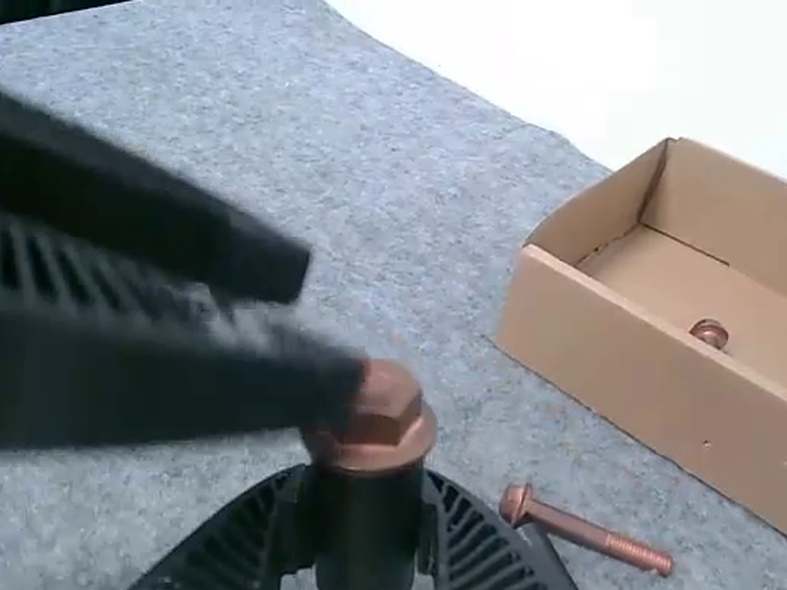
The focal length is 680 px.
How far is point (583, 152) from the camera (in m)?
0.55
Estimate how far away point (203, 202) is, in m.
0.12
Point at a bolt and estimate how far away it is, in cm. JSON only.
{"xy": [519, 508], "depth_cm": 29.0}
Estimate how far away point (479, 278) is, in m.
0.42
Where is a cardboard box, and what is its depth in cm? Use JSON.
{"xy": [690, 235], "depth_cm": 46.3}
